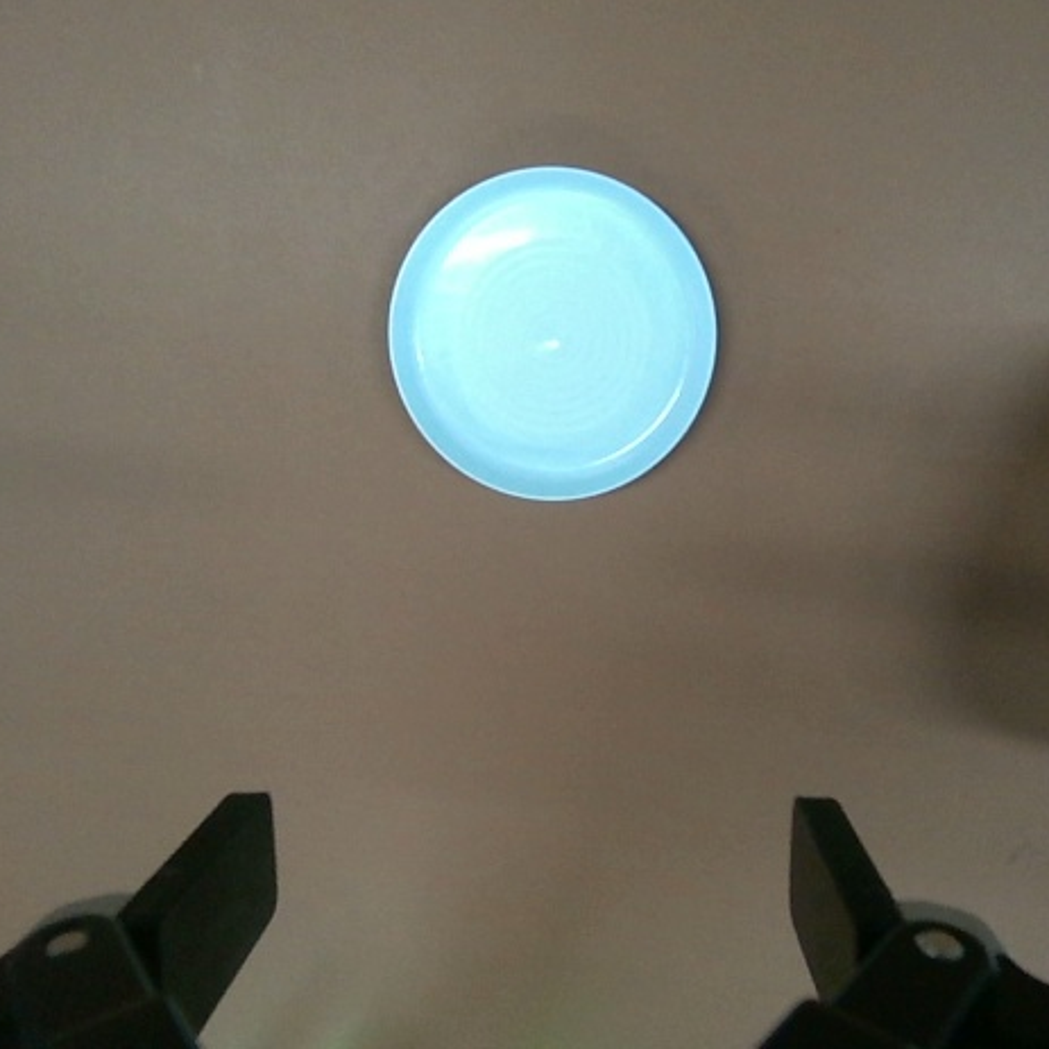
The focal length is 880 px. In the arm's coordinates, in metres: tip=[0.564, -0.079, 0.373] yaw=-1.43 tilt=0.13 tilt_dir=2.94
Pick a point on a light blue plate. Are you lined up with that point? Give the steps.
Light blue plate: pixel (551, 313)
Spot straight below the gripper: (596, 491)
Gap right in the picture ≈ -0.025 m
Gap up in the picture ≈ 0.103 m
Picture right, in the arm's axes = (cos(yaw), sin(yaw)) = (cos(-1.43), sin(-1.43)) = (0.140, -0.990)
Picture up, in the arm's axes = (-sin(yaw), cos(yaw)) = (0.990, 0.140)
Move = gap right · picture right + gap up · picture up = -0.025 · (0.140, -0.990) + 0.103 · (0.990, 0.140) = (0.098, 0.039) m
Goal = tip + move = (0.564, -0.079) + (0.098, 0.039) = (0.662, -0.040) m
Length of the move = √(0.098² + 0.039²) = 0.105 m
Lined up (within 0.02 m)? 0.105 ≥ 0.02, so no
